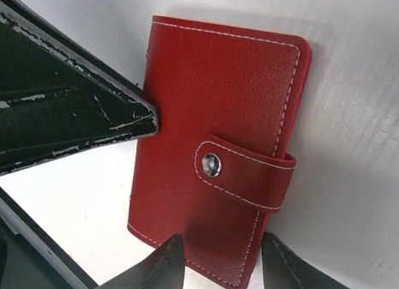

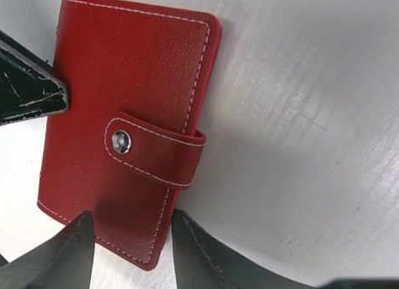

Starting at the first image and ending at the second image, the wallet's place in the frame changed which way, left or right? left
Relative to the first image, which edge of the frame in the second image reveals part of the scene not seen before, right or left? right
